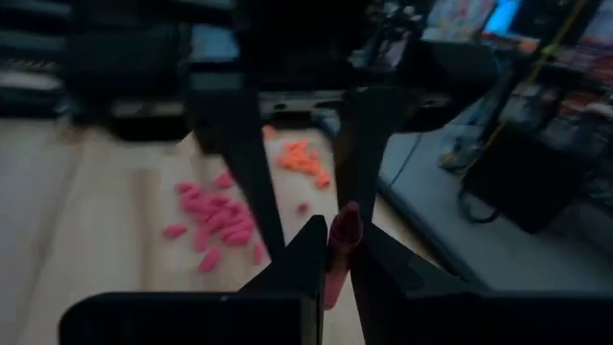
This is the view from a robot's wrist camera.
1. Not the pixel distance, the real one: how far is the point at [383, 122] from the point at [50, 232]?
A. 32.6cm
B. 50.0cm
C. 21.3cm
A
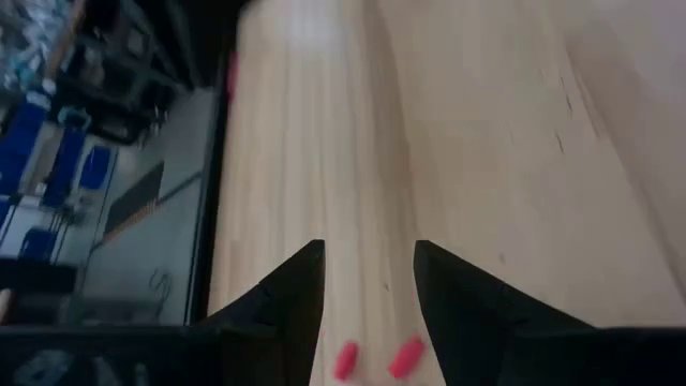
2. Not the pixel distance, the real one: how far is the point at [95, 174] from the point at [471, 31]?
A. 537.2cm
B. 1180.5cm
A
